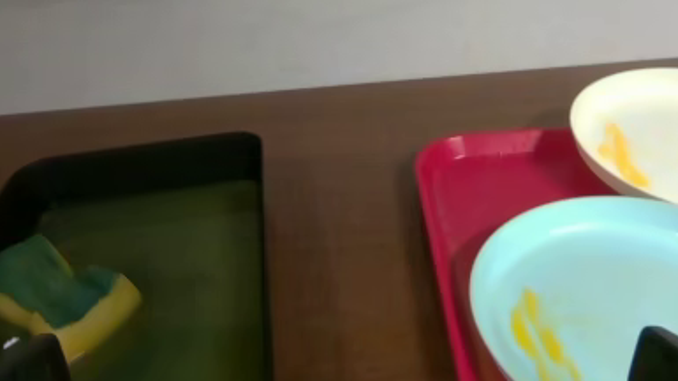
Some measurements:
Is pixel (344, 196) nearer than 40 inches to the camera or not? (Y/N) Y
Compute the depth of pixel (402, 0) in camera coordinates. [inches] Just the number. 22.6
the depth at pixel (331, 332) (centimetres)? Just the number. 32.7
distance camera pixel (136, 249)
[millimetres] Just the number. 404
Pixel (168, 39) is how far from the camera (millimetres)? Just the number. 592
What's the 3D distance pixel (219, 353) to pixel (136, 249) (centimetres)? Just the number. 12.4
